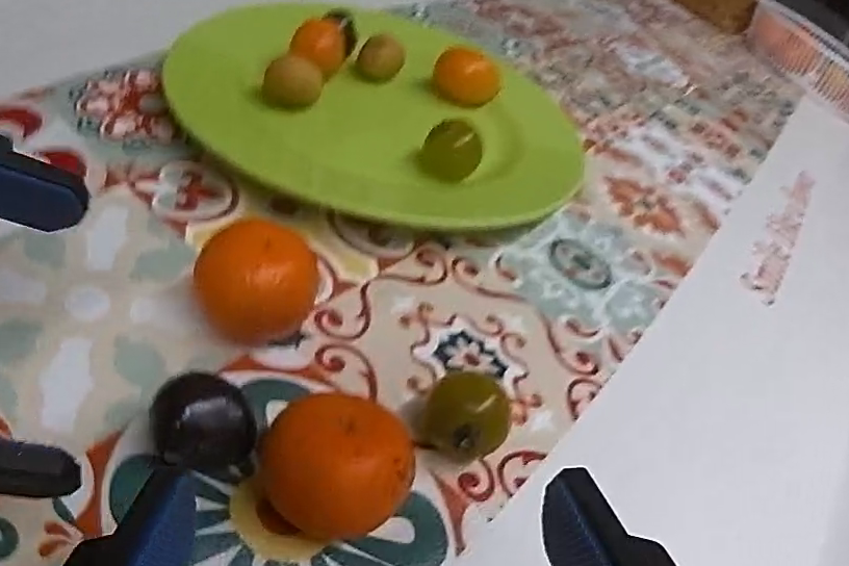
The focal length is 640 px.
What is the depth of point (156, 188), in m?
0.25
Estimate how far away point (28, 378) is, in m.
0.18
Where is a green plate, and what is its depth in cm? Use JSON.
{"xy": [528, 200], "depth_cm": 27.2}
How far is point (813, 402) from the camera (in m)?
0.26
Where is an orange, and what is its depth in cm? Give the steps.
Pixel: (254, 281)
Edge pixels: (211, 325), (302, 235)
Size in the image = √((302 − 211)² + (325 − 235)²) = 128 px
Actual size ≈ 4.0 cm
Depth = focal length × actual size ÷ size in the image = 640 × 4.0 ÷ 128 = 20.0 cm
